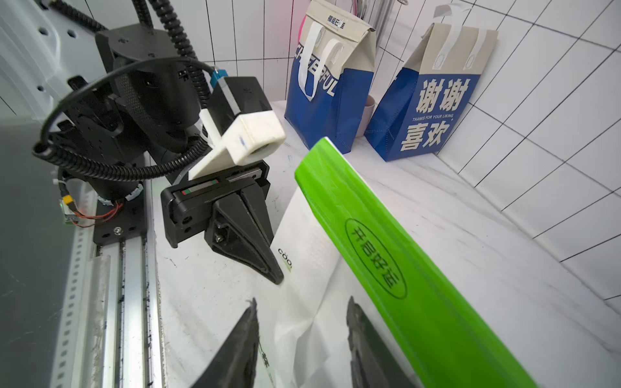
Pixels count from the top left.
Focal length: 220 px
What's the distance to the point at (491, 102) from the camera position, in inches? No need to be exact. 20 inches
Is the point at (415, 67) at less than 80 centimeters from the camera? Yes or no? Yes
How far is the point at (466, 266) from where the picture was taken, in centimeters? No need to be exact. 41 centimeters
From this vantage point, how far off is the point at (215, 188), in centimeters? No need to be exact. 19 centimeters
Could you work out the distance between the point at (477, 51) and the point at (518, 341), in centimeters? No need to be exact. 51 centimeters
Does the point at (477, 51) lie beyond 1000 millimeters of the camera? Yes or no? No
